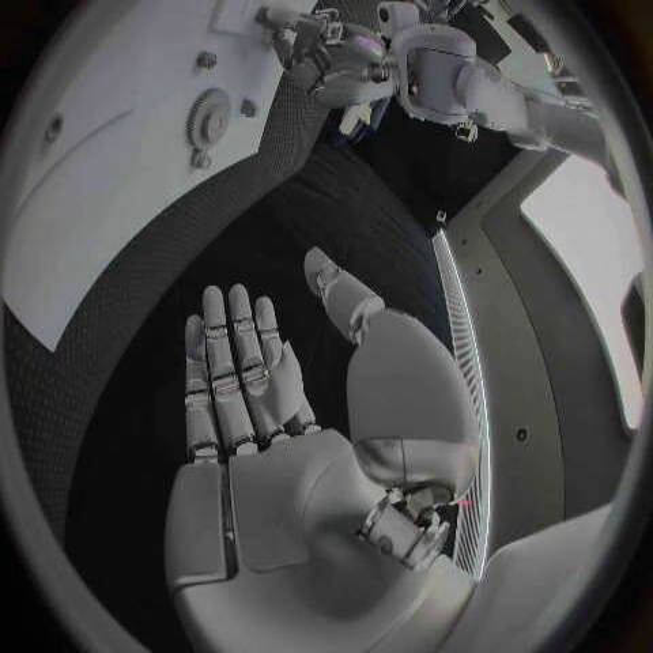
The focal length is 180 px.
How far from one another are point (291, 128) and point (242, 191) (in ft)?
0.583

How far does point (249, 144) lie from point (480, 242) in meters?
2.309

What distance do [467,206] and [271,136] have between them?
3.051 m

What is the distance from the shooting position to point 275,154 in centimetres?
36.2

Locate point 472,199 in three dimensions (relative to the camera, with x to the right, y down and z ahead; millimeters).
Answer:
(2230, -1496, 1891)

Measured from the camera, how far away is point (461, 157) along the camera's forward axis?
5.494 ft

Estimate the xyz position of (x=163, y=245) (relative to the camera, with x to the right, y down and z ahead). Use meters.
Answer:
(-0.220, -0.091, 0.190)

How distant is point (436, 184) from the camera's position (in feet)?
6.767

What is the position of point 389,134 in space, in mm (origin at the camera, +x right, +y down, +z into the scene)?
(920, -2065, 1836)

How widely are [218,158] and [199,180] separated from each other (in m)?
0.039

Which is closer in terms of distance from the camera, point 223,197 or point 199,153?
point 199,153

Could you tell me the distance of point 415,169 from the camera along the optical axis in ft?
6.668

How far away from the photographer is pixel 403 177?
7.048ft

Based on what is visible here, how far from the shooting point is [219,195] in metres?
0.262

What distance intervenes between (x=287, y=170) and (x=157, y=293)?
492mm

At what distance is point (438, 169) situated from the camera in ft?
6.301

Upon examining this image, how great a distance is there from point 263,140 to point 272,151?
0.071m

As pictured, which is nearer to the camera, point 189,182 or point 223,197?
point 189,182

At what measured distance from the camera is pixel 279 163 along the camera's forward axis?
1.377 feet

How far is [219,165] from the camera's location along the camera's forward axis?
0.686 feet
